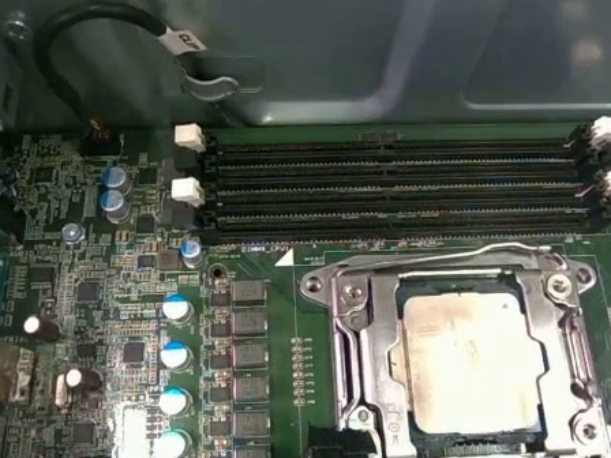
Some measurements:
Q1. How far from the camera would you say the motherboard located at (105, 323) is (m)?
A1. 0.177

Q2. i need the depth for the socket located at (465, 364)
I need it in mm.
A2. 169

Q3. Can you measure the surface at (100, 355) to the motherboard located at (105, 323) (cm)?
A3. 1.0

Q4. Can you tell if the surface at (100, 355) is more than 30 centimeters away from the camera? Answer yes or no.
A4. No.

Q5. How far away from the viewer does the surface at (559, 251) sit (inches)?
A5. 7.6

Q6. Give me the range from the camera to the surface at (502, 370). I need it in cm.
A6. 16.9

